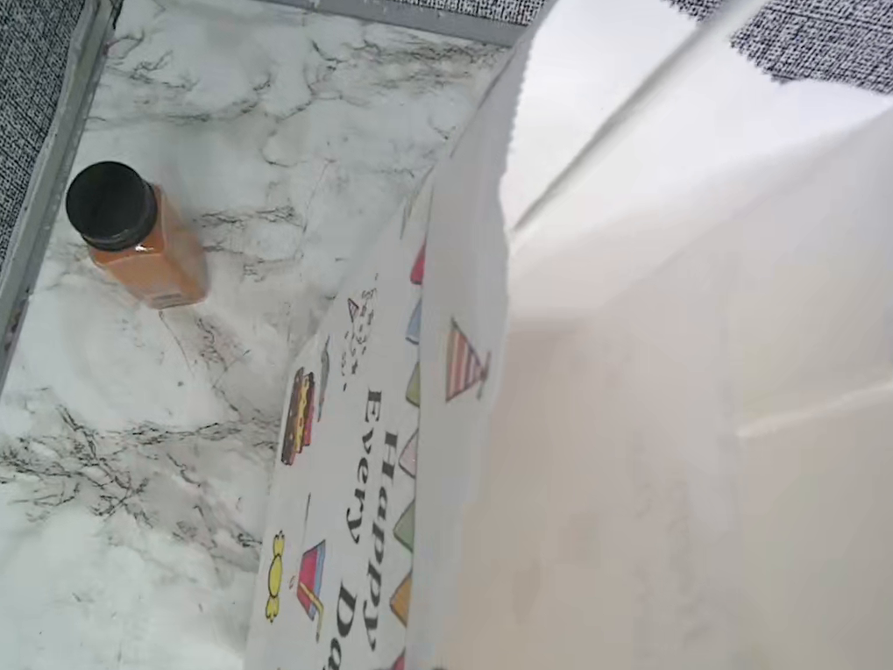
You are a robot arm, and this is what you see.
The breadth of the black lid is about 5 cm.
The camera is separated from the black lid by 31 cm.
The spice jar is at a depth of 32 cm.
